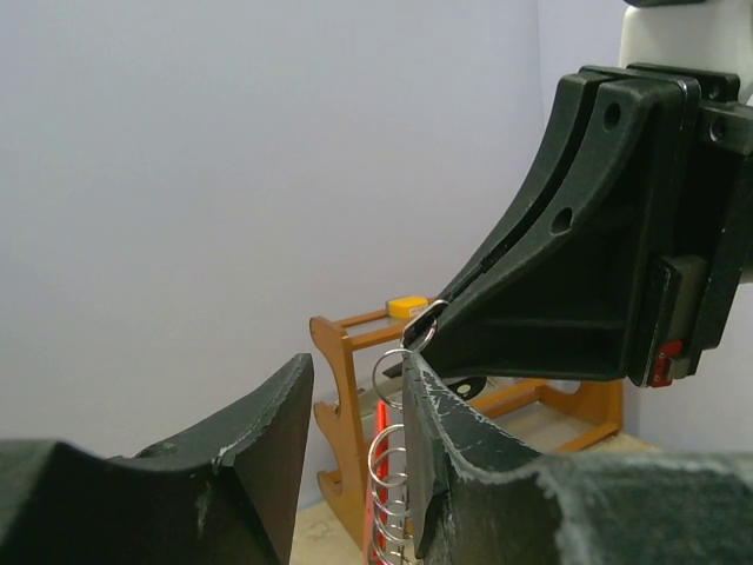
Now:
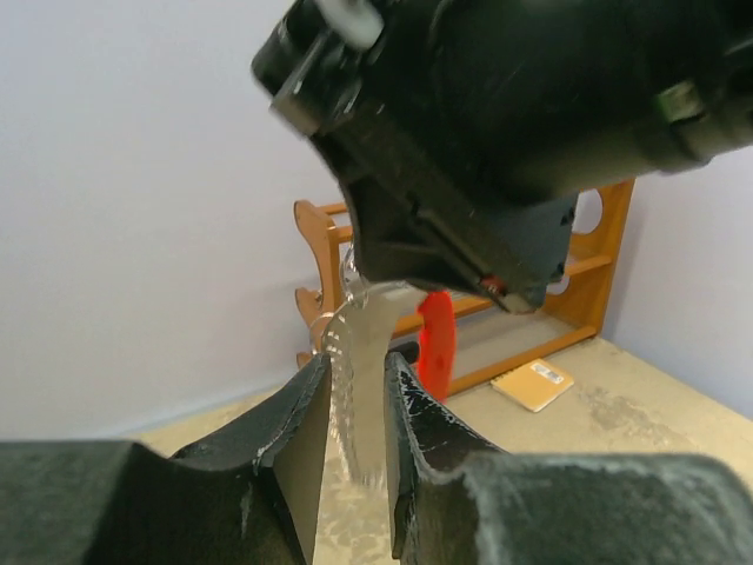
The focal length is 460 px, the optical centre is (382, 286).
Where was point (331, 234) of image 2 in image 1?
[345, 343]
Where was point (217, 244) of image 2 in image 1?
[239, 364]
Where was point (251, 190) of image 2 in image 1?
[270, 312]
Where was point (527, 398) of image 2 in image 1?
hidden
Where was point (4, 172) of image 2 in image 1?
[56, 310]
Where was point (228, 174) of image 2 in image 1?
[250, 300]
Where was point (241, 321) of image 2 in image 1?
hidden
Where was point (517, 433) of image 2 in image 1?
hidden
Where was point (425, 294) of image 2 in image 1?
moved
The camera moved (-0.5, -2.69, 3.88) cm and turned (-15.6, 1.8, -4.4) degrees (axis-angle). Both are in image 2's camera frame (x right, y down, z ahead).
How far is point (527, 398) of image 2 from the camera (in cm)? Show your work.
Same point in image 1: hidden, so can't triangulate
Estimated depth ~ 66.5 cm
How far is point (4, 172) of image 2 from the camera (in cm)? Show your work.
Same point in image 1: (56, 310)
Lens distortion: small
With the camera's turn undone = (56, 310) rotated by (15.6, -1.8, 4.4) degrees = (27, 155)
Shift in x = 27 - 4 = 23 px
Pixels from centre = 27 - 382 = -355 px
Depth = (focal length * move right - pixels from centre * move ahead) / shift = (460 * (-0.5) - (-355) * 3.88) / 23 = (-230 - (-1377.4)) / 23 = 1147.4 / 23 = 49.9 cm
